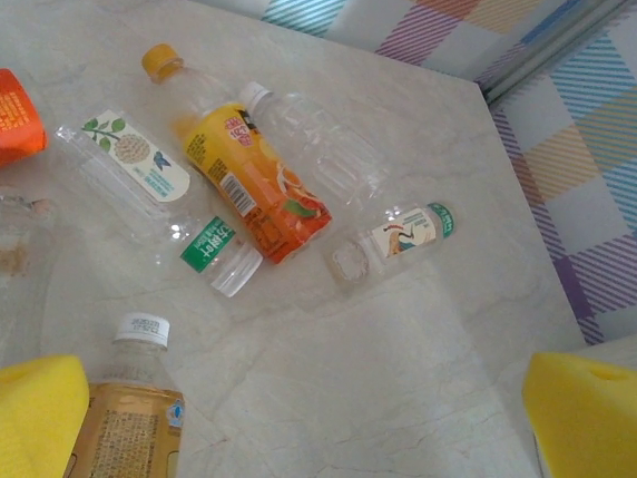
Is the orange juice bottle near column 283, row 215's center x pixel coordinate less than the white cap near column 137, row 327's? Answer: No.
Which direction, left or right, would you tug the white cap near column 137, row 327 to get it farther from the middle of the image? Answer: Left.
If a level laser beam moves downward across the image from its top, which of the orange juice bottle near column 283, row 215 or the white cap near column 137, row 327 does it cross first? Answer: The orange juice bottle.
In standard image coordinates, where y grows downward, which of the orange juice bottle near column 283, row 215 or the white cap near column 137, row 327 has the smaller y value? Answer: The orange juice bottle.
